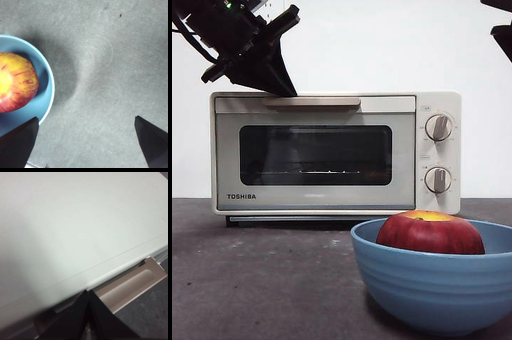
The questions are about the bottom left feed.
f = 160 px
Q: Robot, how far are your fingertips from the cream Toshiba oven at pixel x=79, y=224? [m]
A: It measures 0.069 metres.
Q: What is the projected distance from the fingertips to the beige handle at pixel x=131, y=285 along the approach direction? [m]
A: Still 0.023 metres.
